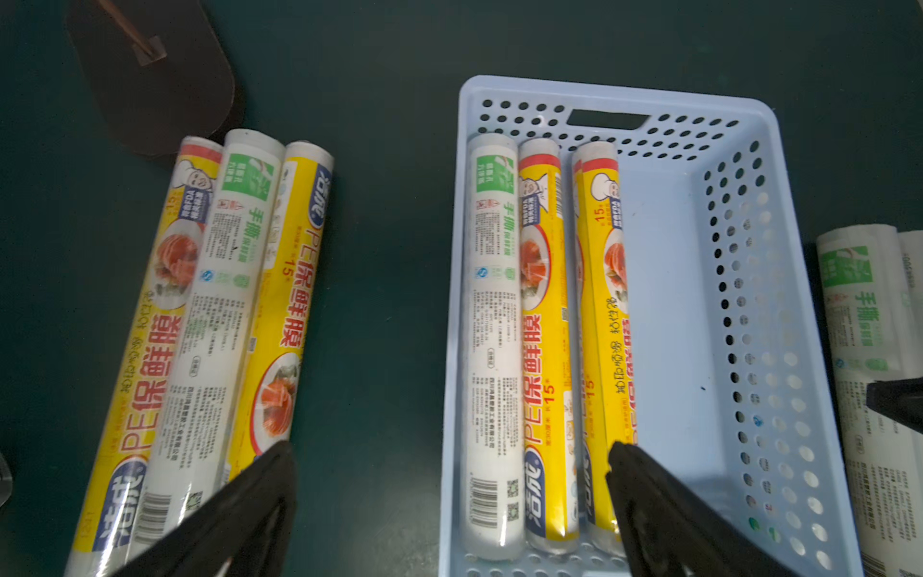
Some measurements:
Q: If only the left half of the picture were blacked out, would the basket at 735,407 be mostly blacked out too?
A: no
Q: If I push the basket at 735,407 from its left side, will it move away from the centre or toward the centre of the photo?
A: away from the centre
